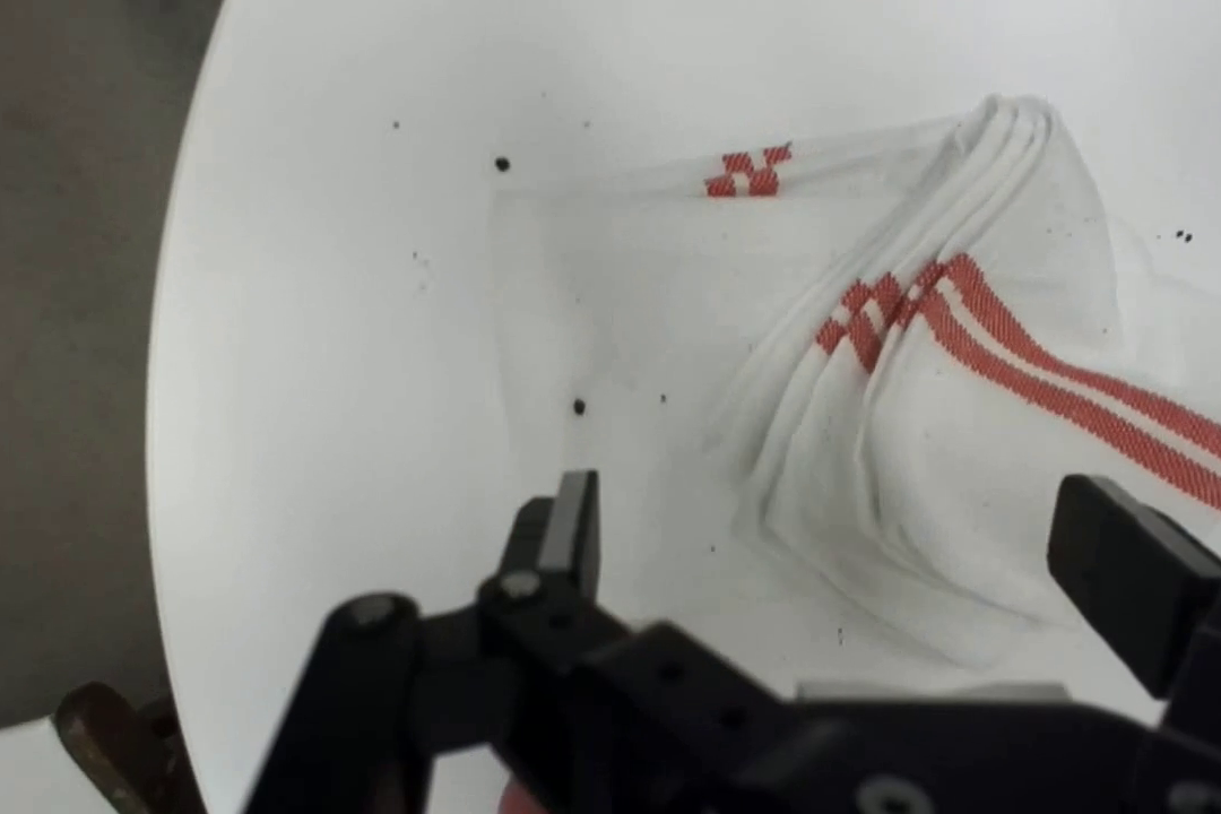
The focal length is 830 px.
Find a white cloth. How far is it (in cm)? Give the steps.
Location: (985, 360)
Opposite edges: (739, 492), (1075, 145)
Apparent span = √((1075 - 739)² + (492 - 145)²) = 483 px
Actual span ≈ 15.1 cm
Depth = focal length × actual span / apparent span = 830 × 15.1 / 483 = 25.9 cm
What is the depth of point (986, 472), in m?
0.270
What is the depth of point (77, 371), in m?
0.955
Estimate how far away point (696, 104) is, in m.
0.278
